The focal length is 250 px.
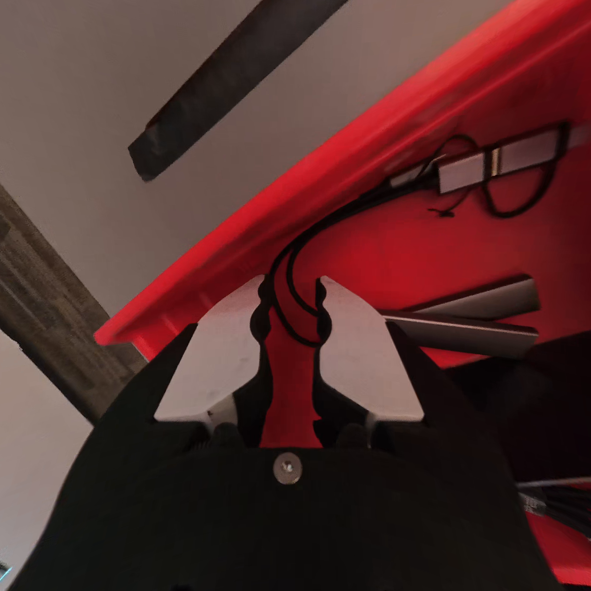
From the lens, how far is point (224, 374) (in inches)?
2.90

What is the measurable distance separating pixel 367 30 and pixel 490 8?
5.0 cm

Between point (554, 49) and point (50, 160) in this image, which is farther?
point (50, 160)

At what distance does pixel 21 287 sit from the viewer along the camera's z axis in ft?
4.93

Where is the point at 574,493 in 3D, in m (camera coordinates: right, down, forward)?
(0.171, 0.122, 0.152)

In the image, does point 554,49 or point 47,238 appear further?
point 47,238

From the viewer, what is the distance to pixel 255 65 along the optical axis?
133 millimetres

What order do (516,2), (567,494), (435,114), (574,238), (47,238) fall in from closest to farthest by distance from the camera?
1. (516,2)
2. (435,114)
3. (574,238)
4. (567,494)
5. (47,238)

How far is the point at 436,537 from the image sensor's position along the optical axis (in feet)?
0.14

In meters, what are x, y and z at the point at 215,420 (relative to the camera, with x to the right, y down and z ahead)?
(-0.021, 0.032, 0.064)

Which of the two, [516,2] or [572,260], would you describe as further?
[572,260]

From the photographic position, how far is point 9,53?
16.5 cm

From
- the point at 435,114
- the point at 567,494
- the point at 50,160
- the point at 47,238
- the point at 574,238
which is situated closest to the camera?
the point at 435,114

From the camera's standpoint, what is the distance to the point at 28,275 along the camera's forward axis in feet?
4.71

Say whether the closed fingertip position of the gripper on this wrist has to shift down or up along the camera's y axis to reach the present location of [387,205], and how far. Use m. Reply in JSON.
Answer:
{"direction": "up", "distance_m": 0.043}

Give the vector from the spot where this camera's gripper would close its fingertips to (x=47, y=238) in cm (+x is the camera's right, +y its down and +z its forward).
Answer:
(-22.7, -4.3, 8.3)

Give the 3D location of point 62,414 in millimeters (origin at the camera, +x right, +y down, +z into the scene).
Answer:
(-1687, 859, 1791)

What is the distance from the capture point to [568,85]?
10.4 centimetres

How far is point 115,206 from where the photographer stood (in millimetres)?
194

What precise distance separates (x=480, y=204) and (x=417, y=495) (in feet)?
0.46

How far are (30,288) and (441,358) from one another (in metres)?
2.13

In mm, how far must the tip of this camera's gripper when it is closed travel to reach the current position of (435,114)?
96

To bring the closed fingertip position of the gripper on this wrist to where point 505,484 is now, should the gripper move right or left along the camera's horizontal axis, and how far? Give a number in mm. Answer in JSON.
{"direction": "right", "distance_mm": 43}

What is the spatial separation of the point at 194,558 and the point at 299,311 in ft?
0.49

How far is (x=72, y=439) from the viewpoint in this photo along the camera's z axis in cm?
179.3

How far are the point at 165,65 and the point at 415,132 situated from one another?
0.16 meters

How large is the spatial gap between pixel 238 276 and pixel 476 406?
15.7cm
